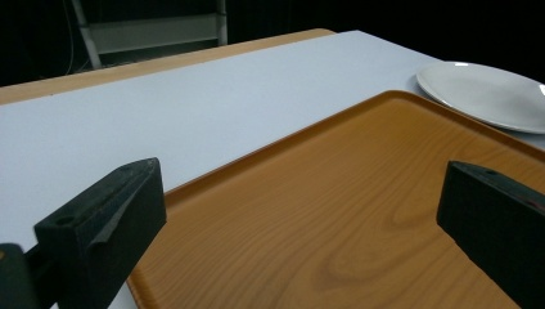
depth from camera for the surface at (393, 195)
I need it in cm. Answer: 24.0 cm
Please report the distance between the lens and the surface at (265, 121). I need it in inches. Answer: 12.5 in
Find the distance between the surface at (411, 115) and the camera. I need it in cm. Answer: 34.6 cm
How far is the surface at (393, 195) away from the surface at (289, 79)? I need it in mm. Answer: 238 mm
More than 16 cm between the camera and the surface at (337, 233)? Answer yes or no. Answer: Yes
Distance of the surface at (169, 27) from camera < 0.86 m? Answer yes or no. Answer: No
